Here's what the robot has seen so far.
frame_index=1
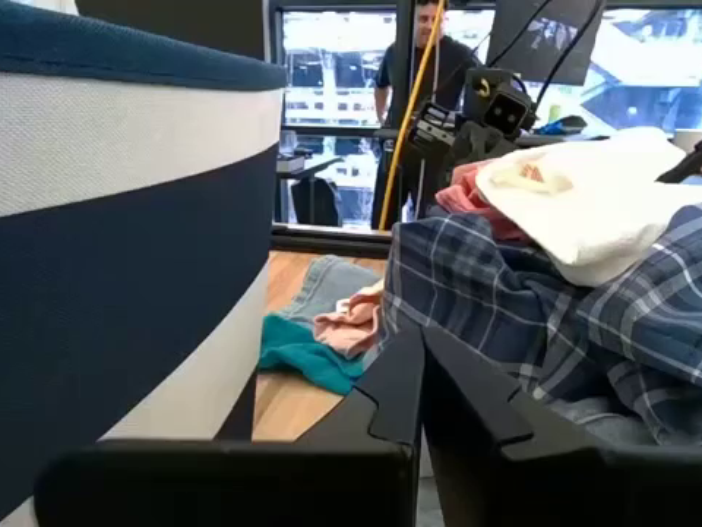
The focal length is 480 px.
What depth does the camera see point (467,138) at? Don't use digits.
fifty-four centimetres
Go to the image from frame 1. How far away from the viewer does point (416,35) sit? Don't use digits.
one hundred seventeen centimetres
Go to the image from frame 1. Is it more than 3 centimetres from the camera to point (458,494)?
yep
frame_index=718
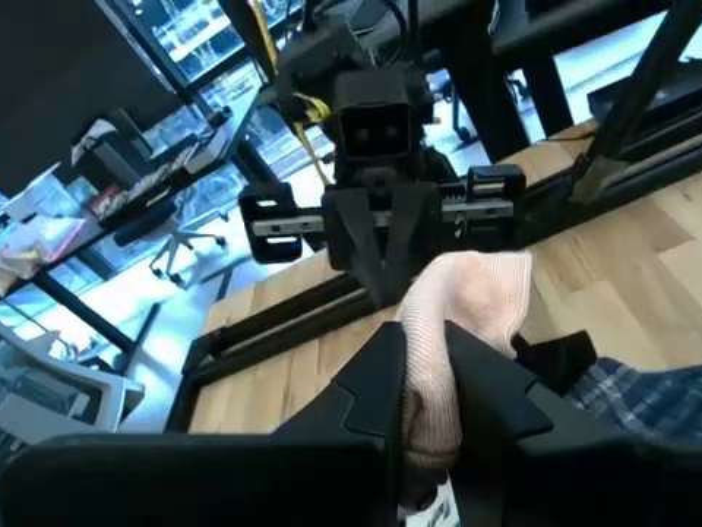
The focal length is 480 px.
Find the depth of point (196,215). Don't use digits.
three hundred forty-eight centimetres
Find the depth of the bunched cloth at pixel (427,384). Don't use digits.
eight centimetres
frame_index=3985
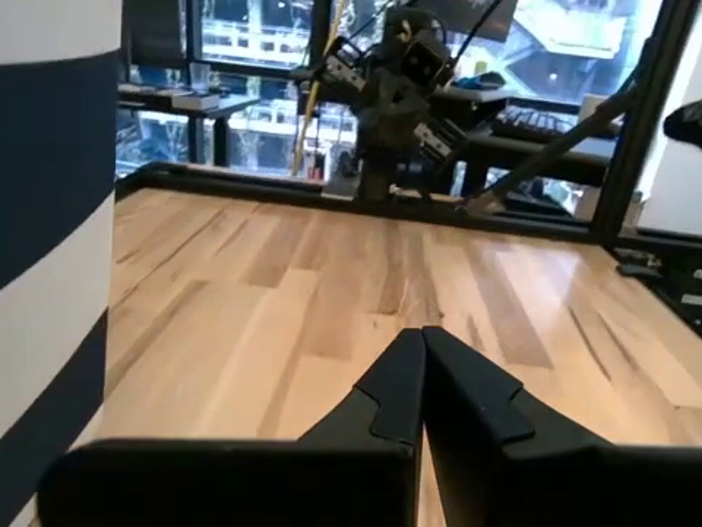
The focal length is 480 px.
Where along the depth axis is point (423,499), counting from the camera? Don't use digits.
twenty-nine centimetres
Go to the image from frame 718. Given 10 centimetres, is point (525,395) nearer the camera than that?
yep
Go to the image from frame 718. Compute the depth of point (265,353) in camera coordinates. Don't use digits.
sixty centimetres
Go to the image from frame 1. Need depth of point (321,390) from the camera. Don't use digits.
forty-six centimetres
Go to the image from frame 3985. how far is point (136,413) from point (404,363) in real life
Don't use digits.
thirty-one centimetres
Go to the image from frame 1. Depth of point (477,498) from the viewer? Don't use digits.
six centimetres
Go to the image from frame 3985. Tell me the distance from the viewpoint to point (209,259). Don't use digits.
fifty-eight centimetres
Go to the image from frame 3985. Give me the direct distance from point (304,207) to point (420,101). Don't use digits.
thirty-one centimetres
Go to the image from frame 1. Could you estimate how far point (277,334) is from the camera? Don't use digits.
fifty-one centimetres
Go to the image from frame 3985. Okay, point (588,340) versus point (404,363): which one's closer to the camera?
point (404,363)
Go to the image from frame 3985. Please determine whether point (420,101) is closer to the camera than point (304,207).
yep
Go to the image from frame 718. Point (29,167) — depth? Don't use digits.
three hundred thirty centimetres
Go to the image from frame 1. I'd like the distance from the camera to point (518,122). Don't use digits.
fifty-six centimetres
